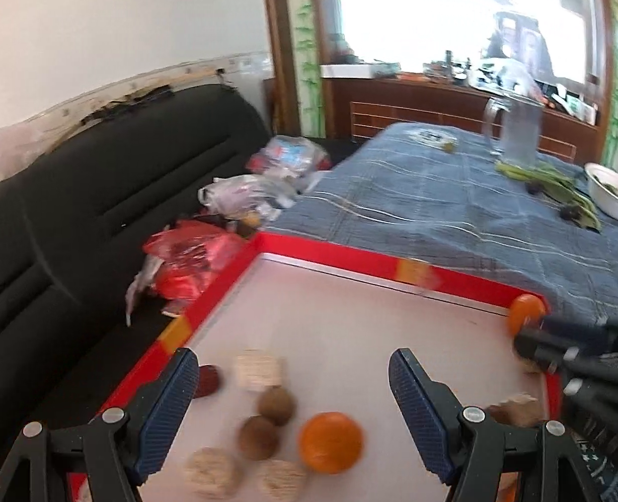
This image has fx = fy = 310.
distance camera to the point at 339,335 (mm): 211
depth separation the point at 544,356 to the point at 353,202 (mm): 255
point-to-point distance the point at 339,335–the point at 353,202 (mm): 206
